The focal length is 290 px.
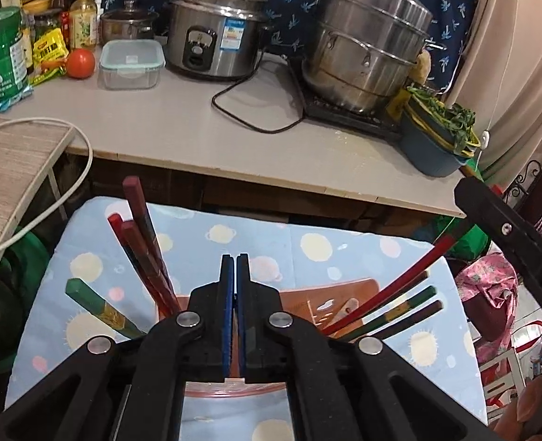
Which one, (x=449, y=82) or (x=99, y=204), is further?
(x=449, y=82)

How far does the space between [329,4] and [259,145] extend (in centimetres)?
36.3

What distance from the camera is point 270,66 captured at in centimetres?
82.7

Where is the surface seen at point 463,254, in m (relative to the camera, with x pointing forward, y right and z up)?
(0.879, 0.705, -0.145)

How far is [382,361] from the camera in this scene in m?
0.065

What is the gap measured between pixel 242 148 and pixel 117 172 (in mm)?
255

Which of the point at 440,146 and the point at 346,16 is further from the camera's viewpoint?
the point at 440,146

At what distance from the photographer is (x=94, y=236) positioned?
34.8 cm

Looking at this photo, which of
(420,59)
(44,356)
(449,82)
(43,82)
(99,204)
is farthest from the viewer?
(449,82)

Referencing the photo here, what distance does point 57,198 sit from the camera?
0.453 m

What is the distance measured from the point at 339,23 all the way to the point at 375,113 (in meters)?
0.254

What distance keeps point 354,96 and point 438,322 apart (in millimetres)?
505

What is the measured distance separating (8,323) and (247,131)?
0.617 meters

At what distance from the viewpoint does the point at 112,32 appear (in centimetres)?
59.1

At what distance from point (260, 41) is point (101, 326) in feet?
2.280

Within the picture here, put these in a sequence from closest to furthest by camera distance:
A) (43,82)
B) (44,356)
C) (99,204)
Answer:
(44,356) → (99,204) → (43,82)

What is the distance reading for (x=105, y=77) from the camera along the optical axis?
483 mm

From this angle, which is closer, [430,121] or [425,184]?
[430,121]

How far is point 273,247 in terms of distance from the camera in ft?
1.399

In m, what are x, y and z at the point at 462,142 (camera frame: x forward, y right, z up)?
(0.540, 0.447, 0.161)

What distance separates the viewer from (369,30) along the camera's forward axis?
18.86 inches

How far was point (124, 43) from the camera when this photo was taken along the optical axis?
1.775ft

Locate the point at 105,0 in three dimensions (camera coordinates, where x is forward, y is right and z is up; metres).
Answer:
(0.630, -0.538, 0.726)
